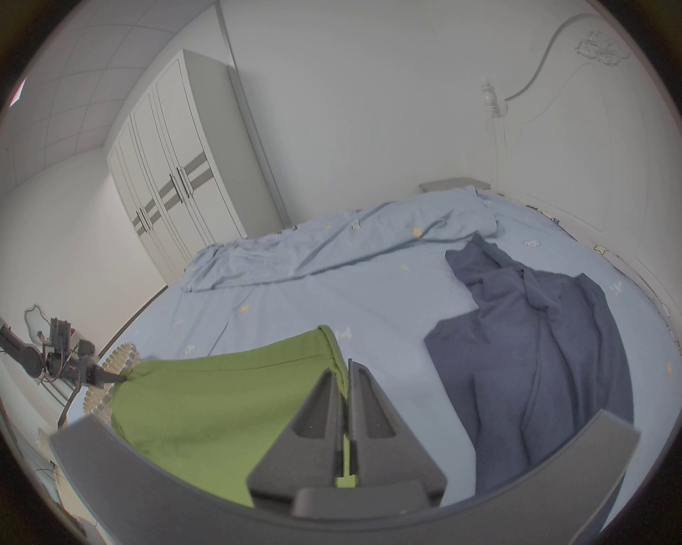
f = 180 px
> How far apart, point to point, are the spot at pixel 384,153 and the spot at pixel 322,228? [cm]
It comes to 98.1 centimeters.
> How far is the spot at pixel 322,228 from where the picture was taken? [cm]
Somewhere near 65.3 centimeters.
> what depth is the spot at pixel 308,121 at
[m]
The spot at pixel 308,121 sits about 1.121 meters away.
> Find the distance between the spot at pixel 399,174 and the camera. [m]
Maybe 1.258 meters.
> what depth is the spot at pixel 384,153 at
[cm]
The spot at pixel 384,153 sits about 119.1 centimeters away.
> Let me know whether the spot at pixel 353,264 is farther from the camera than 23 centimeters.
yes
